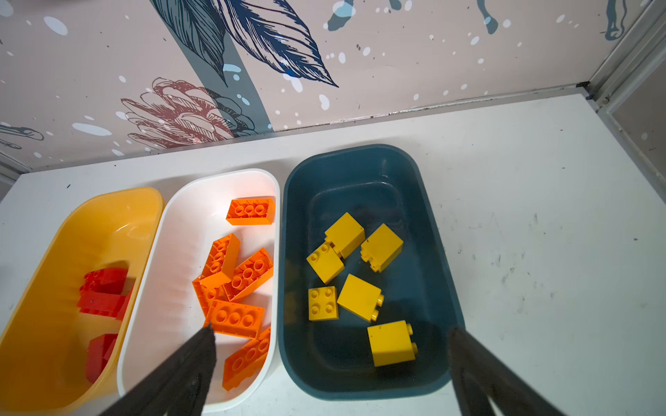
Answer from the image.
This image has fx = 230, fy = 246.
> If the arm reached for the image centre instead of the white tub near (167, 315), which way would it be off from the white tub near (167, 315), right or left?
right
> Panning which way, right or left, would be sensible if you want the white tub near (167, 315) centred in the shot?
left
